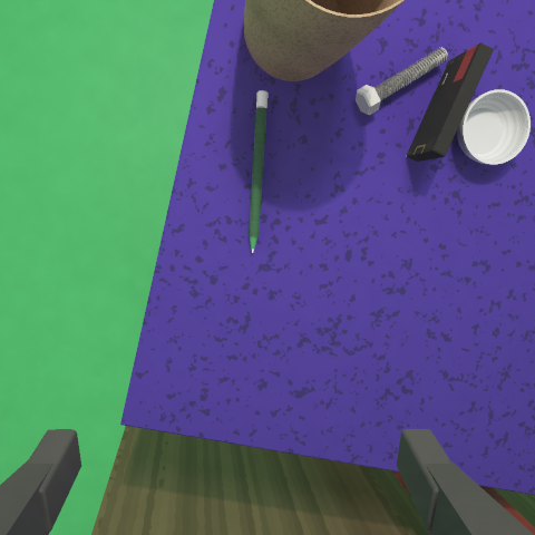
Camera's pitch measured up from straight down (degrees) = 13 degrees
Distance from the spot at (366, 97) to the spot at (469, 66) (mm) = 73 millimetres
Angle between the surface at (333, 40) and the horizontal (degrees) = 89 degrees
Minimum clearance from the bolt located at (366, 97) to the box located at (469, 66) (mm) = 6 millimetres
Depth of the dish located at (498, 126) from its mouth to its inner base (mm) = 19 millimetres
